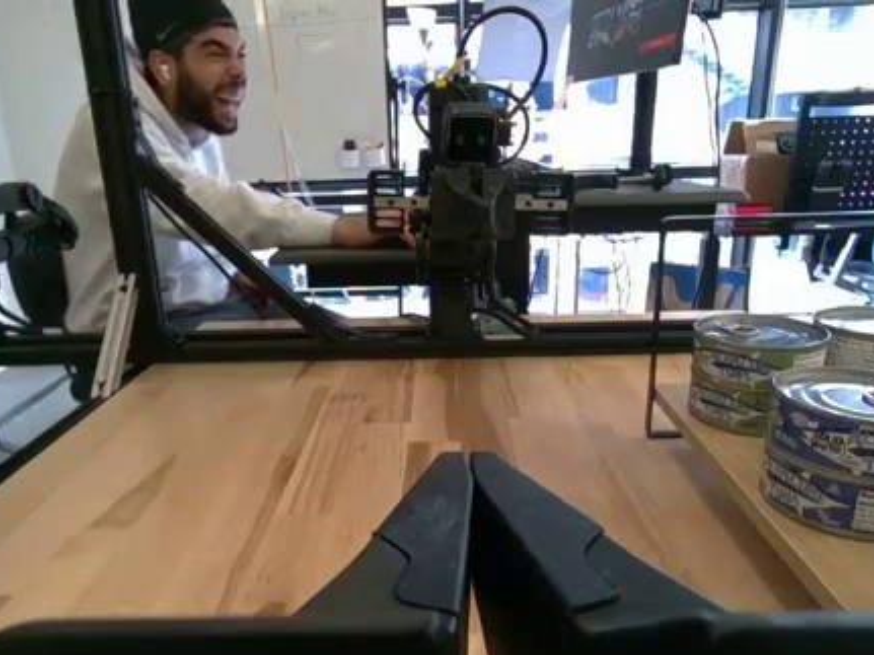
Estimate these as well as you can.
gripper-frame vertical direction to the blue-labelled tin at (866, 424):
Down.
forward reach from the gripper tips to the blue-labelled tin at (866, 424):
19 cm.
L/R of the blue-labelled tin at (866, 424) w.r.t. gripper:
Right.
